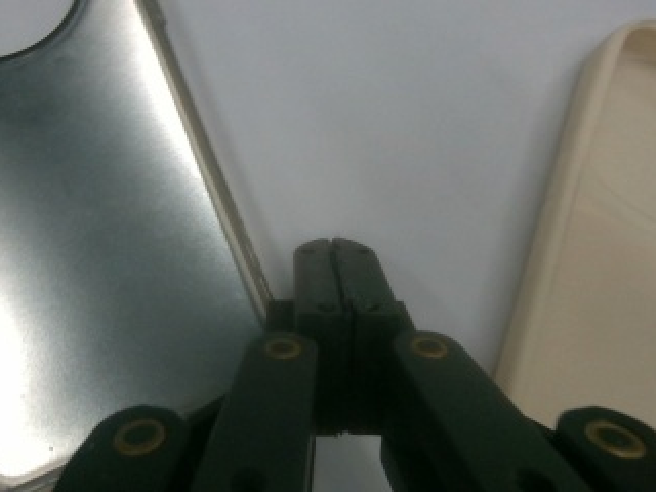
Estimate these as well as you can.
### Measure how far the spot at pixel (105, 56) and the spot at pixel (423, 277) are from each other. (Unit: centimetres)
10.3 cm

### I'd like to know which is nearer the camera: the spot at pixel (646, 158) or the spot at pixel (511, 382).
the spot at pixel (511, 382)

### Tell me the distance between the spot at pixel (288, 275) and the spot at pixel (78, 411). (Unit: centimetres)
5.0 cm

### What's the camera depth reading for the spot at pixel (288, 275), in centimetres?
9.4 cm

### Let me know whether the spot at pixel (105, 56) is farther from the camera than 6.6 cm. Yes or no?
yes

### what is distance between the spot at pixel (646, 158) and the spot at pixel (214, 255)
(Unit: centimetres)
12.3 cm

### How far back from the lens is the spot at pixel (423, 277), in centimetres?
11.8 cm

